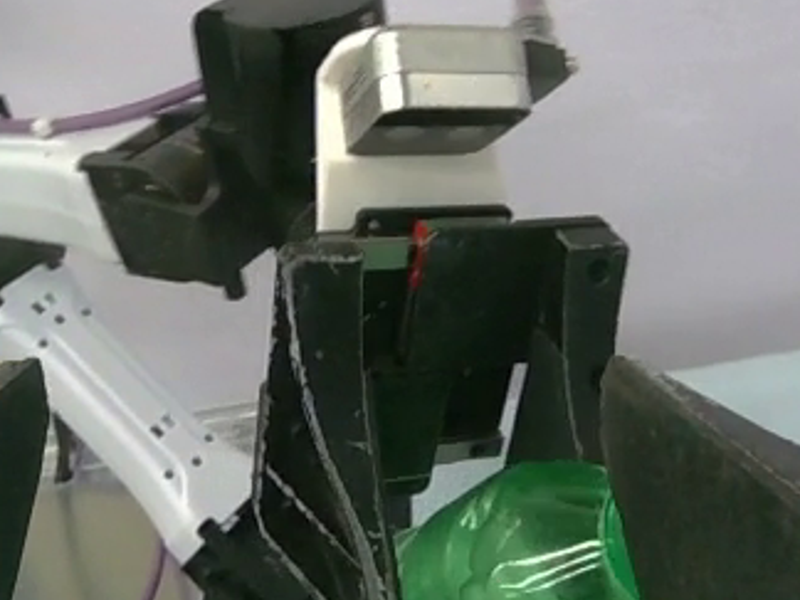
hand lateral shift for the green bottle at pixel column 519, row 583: right: 4 centimetres
